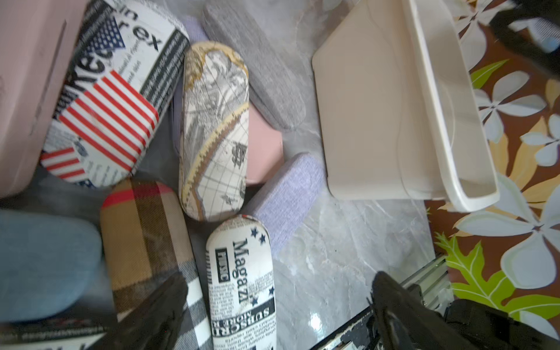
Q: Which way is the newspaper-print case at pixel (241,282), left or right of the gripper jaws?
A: left
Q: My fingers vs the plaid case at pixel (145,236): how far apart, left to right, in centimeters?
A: left 11cm
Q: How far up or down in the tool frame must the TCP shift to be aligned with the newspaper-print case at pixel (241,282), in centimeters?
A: down 7cm
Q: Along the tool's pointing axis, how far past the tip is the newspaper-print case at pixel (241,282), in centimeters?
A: 5cm
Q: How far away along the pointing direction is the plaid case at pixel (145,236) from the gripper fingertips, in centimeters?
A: 6cm
